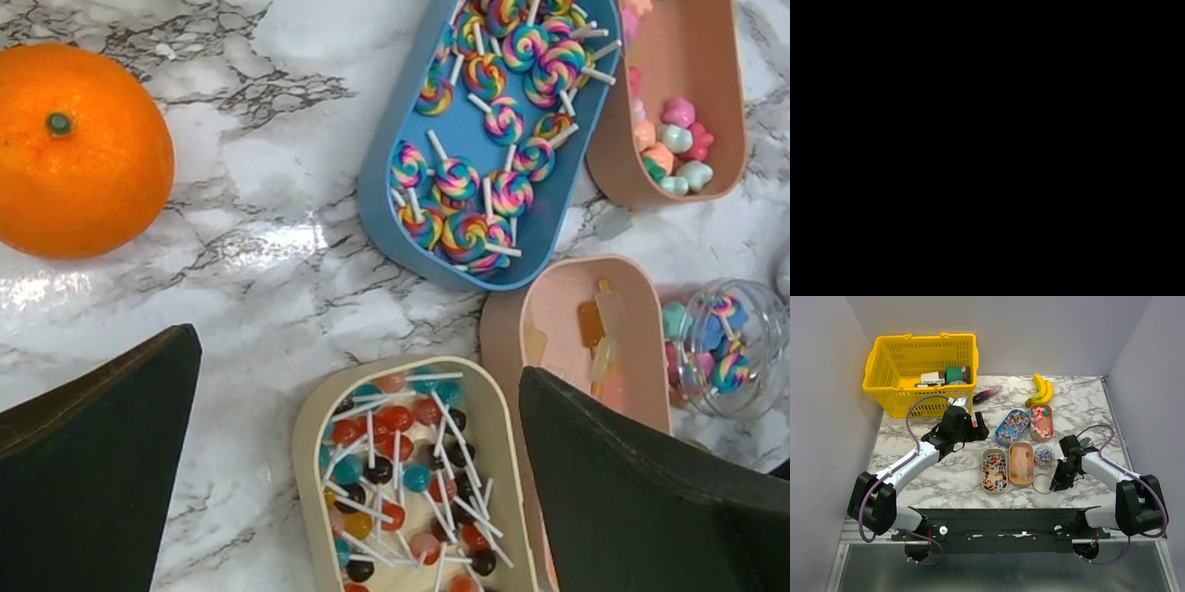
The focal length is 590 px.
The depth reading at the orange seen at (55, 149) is 0.18 m.
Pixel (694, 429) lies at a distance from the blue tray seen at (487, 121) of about 0.26 m.
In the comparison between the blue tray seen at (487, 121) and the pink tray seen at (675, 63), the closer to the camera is the blue tray.
